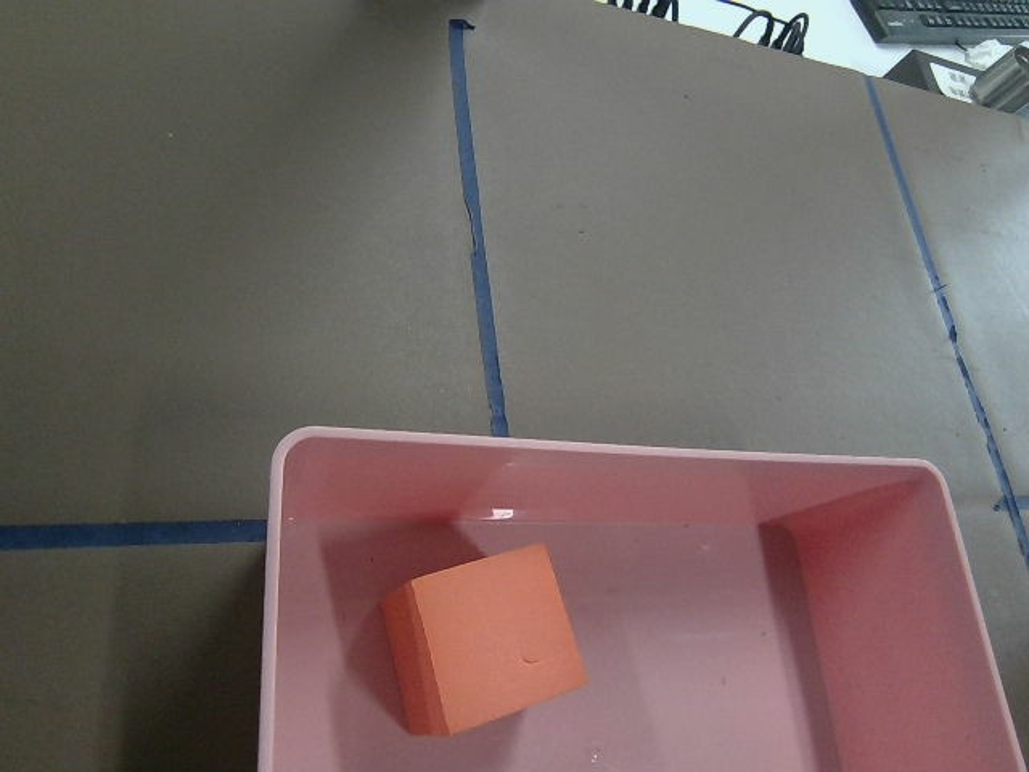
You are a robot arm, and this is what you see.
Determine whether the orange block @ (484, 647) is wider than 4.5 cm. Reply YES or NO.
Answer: YES
